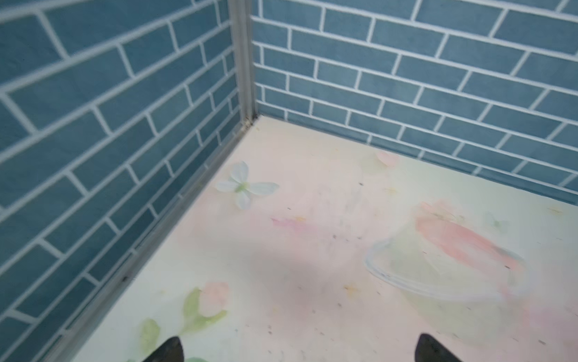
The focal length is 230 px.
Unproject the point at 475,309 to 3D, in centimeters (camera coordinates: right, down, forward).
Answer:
(27.0, 17.2, 31.1)

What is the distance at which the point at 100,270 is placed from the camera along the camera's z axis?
34.1cm

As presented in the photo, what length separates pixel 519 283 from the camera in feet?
1.123

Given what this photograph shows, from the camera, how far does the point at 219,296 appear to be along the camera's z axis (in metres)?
0.309

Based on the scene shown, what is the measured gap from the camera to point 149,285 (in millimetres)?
315

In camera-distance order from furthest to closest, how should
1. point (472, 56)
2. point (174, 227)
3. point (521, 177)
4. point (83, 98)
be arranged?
1. point (521, 177)
2. point (472, 56)
3. point (174, 227)
4. point (83, 98)

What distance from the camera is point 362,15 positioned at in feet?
1.464

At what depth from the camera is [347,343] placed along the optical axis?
0.907ft

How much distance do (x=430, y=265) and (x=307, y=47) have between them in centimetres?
45.1

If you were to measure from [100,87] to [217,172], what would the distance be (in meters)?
0.208

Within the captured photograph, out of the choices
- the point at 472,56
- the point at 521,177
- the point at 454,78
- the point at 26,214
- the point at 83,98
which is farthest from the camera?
the point at 521,177

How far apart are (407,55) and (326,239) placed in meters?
0.350

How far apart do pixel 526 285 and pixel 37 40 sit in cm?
67.0

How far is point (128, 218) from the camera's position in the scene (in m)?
0.371

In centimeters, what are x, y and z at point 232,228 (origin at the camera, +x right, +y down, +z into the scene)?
(-9.4, 7.6, 38.3)

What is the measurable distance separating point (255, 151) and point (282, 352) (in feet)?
1.171

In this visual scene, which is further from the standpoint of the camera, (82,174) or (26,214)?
(82,174)

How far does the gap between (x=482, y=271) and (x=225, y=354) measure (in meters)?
0.402

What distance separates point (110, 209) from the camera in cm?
33.8

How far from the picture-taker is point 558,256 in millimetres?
379

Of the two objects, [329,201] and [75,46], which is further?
[329,201]

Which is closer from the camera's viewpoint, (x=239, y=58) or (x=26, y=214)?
(x=26, y=214)

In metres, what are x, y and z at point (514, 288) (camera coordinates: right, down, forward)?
(0.351, 0.155, 0.336)
